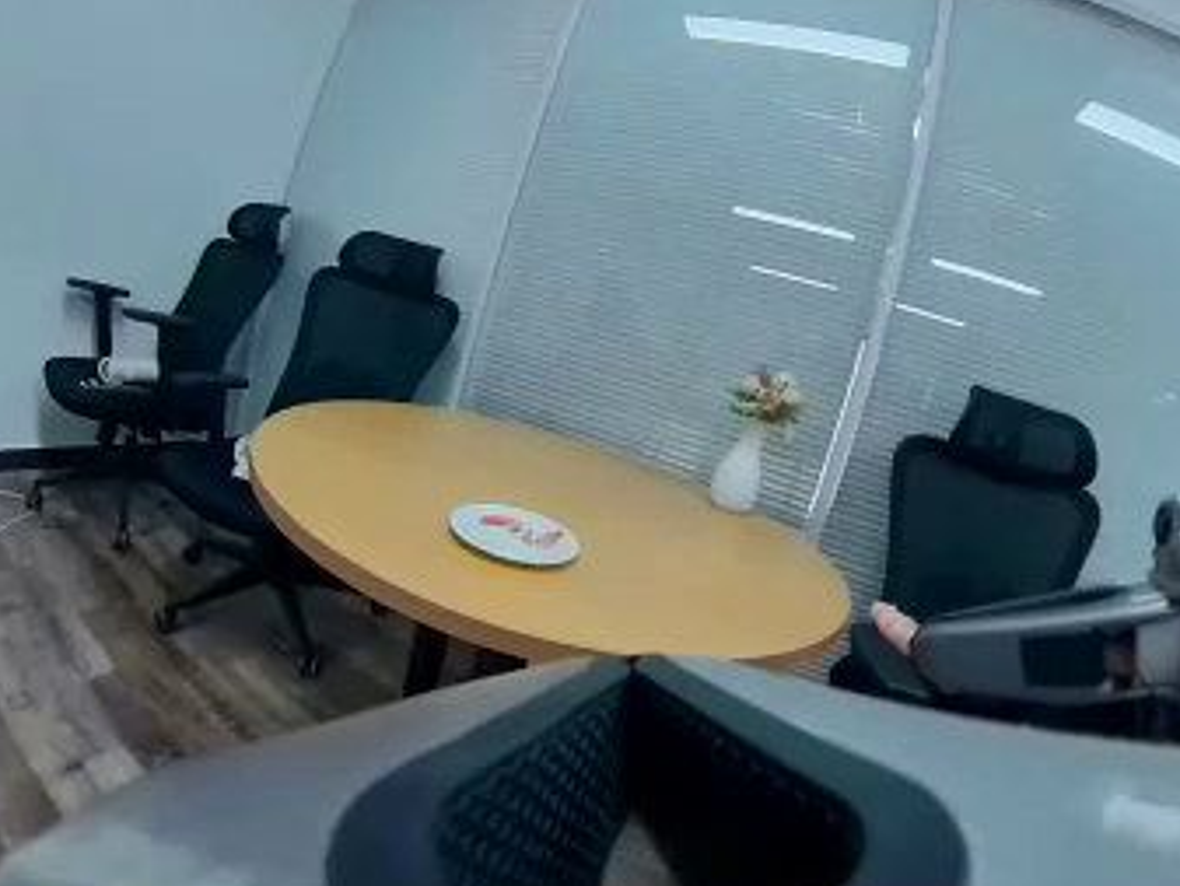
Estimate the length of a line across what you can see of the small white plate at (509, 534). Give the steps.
Actual size ≈ 15.0 cm
Opposite edges: (452, 513), (574, 554)
Apparent size = √((574 - 452)² + (554 - 513)²) = 129 px
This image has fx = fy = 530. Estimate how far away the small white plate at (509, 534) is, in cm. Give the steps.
Depth = focal length × actual size / apparent size = 530 × 15.0 / 129 = 61.6 cm
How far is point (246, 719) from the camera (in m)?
0.888
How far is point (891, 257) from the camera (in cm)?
115.9
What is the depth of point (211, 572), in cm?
131.7
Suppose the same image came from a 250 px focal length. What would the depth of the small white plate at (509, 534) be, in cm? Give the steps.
Depth = focal length × actual size / apparent size = 250 × 15.0 / 129 = 29.1 cm
